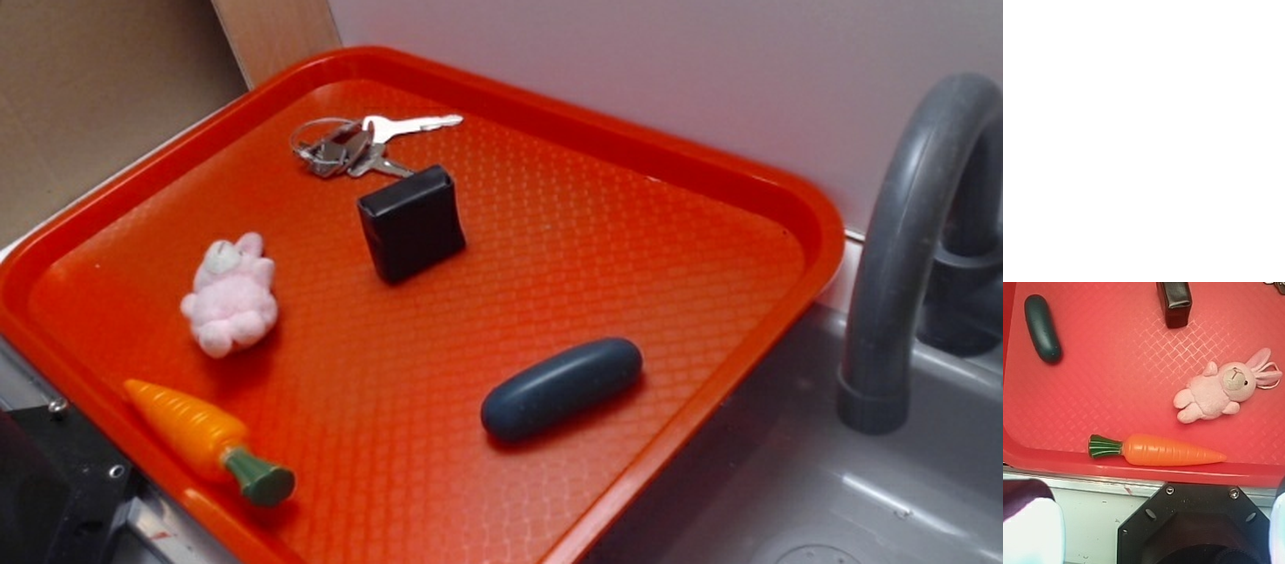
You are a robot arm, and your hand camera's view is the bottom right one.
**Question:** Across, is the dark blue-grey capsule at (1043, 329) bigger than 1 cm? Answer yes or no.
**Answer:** Yes.

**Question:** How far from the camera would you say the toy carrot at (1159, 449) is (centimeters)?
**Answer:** 25.2 cm.

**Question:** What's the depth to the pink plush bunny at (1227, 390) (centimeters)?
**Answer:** 24.9 cm.

